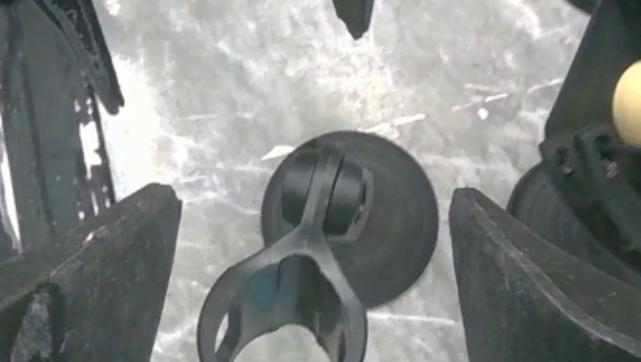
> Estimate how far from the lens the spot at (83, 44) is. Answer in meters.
I'd estimate 0.179 m.
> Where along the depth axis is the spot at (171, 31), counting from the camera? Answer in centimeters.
Its depth is about 47.1 cm.
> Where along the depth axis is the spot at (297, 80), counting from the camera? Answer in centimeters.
I'd estimate 46.5 cm.
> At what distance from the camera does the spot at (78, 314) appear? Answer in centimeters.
Its depth is about 9.8 cm.
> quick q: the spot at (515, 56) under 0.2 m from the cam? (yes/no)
No
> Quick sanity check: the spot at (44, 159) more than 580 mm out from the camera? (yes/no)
No
